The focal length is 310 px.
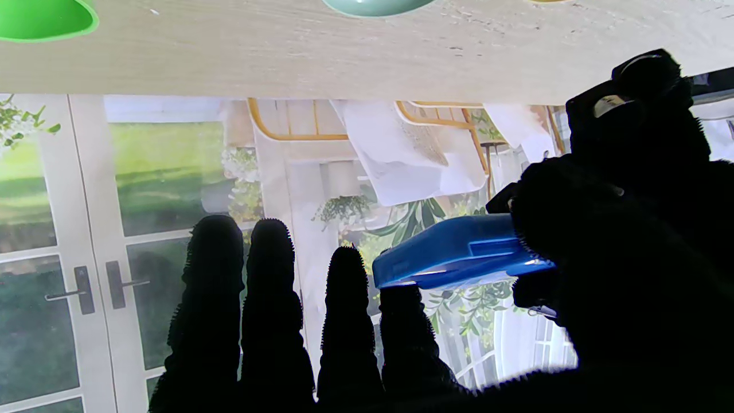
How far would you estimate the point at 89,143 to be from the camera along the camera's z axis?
0.456 meters

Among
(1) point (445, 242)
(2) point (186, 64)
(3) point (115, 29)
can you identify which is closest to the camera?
(1) point (445, 242)

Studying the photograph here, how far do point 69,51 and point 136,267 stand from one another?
309 mm

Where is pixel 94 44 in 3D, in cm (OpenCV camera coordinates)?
(-24.7, -15.5, 29.3)

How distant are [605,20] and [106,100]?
0.661 meters

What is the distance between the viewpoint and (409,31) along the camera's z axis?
328 millimetres

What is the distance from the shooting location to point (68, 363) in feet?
1.481

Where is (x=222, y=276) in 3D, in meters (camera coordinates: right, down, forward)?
(-0.041, 0.021, 0.098)

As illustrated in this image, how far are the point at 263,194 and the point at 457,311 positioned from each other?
48.6 cm

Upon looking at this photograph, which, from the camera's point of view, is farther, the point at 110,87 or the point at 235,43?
the point at 110,87

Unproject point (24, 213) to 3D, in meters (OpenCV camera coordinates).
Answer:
(-0.460, 0.007, 0.427)

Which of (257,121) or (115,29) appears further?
(257,121)

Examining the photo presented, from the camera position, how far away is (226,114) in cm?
53.3

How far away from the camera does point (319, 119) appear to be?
59.5cm

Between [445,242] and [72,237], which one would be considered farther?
[72,237]

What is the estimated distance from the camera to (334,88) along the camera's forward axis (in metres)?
0.508

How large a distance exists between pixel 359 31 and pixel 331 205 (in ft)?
1.081

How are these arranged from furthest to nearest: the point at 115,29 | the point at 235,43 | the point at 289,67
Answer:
the point at 289,67 → the point at 235,43 → the point at 115,29

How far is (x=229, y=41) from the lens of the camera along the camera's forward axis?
31.5 cm

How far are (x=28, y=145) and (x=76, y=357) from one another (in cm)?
31.2

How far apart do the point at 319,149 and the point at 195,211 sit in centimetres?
23.8

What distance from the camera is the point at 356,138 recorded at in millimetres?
612

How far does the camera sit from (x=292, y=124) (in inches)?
22.68
